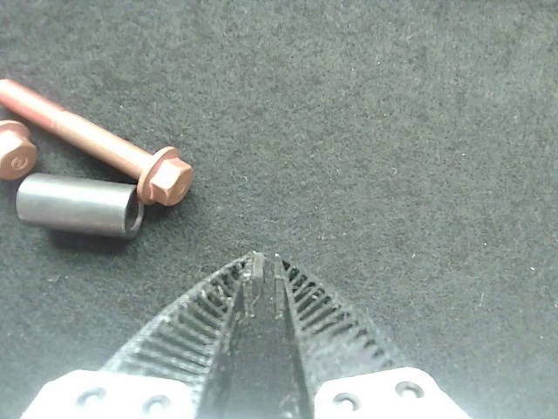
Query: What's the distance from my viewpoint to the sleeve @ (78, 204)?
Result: 138mm
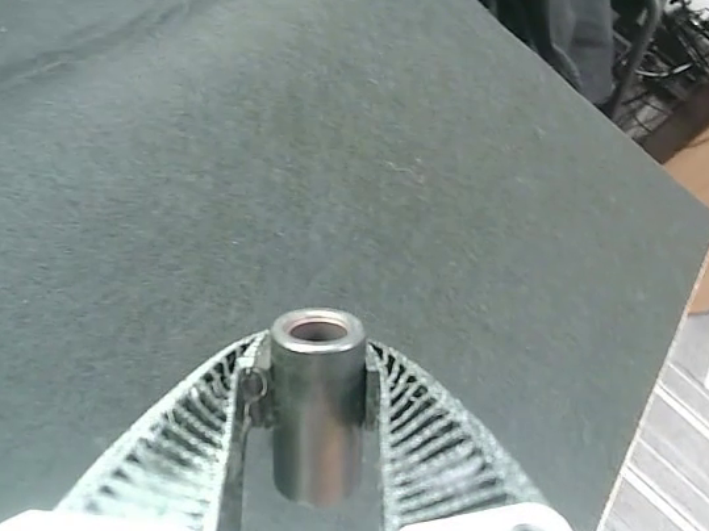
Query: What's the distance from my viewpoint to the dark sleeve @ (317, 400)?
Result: 119mm
